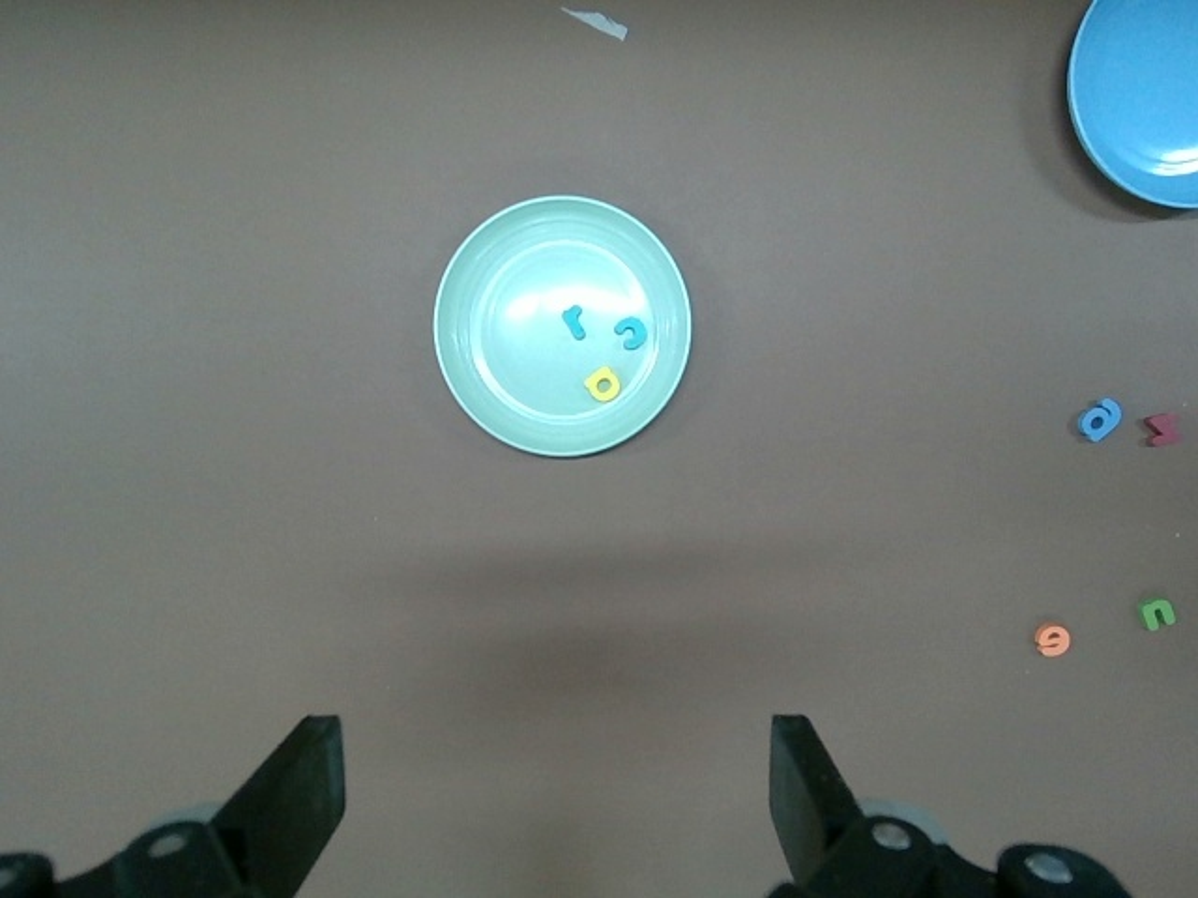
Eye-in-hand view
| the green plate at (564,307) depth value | 57.1 centimeters |
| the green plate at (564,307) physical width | 19.6 centimeters |
